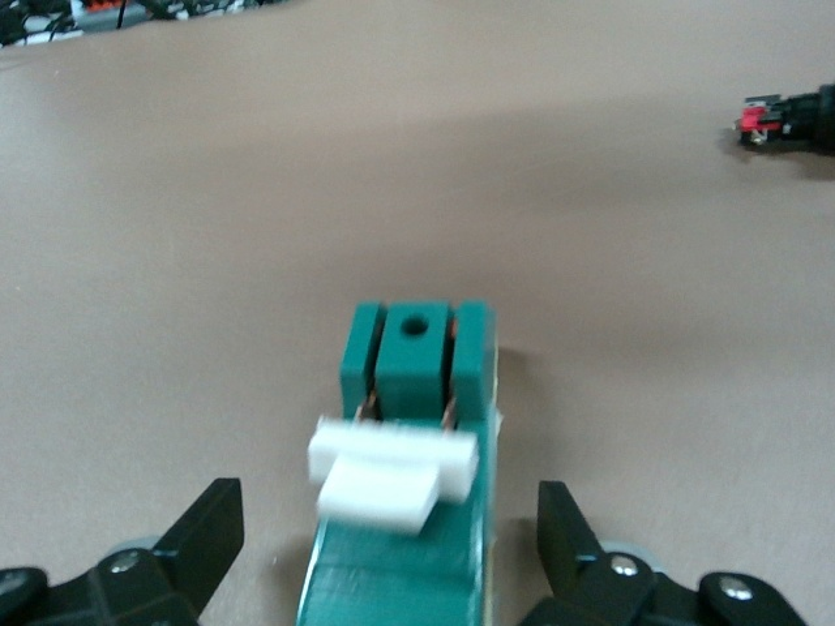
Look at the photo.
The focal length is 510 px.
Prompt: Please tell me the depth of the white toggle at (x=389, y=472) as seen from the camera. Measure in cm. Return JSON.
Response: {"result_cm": 11.8}

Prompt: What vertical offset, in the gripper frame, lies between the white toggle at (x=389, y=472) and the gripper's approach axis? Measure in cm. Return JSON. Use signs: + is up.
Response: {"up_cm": 3.0}

